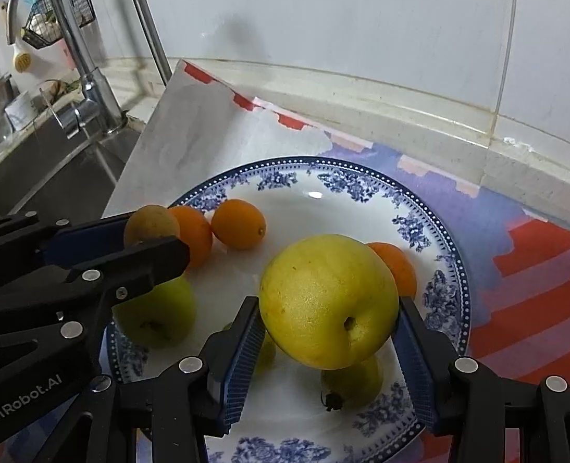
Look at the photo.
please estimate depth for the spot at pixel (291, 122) Approximately 10 inches.
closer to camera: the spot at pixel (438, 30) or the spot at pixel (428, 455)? The spot at pixel (428, 455).
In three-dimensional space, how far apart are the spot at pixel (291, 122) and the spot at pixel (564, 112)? Approximately 8 inches.
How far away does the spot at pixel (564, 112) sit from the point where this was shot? Approximately 5 inches.
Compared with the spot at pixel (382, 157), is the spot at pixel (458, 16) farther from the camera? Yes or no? No.
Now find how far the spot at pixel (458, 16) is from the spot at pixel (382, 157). Approximately 5 inches.
